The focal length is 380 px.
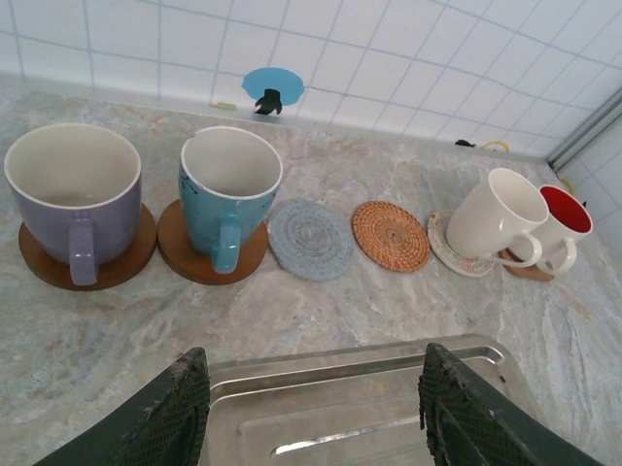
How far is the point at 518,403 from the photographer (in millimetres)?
393

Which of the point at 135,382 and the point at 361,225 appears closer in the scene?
the point at 135,382

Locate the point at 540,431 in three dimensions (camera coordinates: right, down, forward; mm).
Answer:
(35, 30, 57)

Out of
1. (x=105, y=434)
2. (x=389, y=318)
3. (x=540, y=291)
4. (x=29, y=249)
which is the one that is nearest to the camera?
(x=105, y=434)

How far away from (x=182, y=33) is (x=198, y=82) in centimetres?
6.8

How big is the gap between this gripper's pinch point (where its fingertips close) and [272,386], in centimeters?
24.8

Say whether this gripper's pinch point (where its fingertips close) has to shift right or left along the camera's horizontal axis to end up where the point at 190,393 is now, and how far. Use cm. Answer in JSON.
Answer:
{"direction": "left", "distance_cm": 2.7}

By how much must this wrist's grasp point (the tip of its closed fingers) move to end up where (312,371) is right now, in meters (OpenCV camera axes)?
(0.001, 0.087, 0.239)

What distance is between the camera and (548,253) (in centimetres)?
49.3

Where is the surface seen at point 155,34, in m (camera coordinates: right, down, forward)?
(-0.186, -0.243, 0.457)

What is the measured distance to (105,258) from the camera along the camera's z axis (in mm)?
317

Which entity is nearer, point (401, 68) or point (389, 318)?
point (389, 318)

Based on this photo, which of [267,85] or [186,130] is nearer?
[186,130]

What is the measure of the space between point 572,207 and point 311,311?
40.2 centimetres

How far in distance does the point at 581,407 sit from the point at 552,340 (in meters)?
0.078

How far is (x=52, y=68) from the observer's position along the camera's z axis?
1.518ft

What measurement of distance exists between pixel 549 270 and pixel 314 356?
34.4 centimetres

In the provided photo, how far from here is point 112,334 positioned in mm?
307

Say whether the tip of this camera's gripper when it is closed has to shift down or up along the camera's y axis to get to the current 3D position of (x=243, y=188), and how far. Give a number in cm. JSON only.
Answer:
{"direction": "up", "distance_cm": 7.6}

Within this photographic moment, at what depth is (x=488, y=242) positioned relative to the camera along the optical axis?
446 millimetres

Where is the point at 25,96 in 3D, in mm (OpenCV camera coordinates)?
(-320, -156, 424)

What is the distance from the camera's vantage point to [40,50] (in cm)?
44.4

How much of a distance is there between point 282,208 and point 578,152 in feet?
2.243

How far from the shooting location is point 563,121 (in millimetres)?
733

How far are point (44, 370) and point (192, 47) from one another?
15.59 inches

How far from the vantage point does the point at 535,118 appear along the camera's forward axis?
2.338 ft

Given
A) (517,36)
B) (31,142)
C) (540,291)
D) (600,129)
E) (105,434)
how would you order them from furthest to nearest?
(600,129) > (517,36) > (540,291) > (31,142) > (105,434)
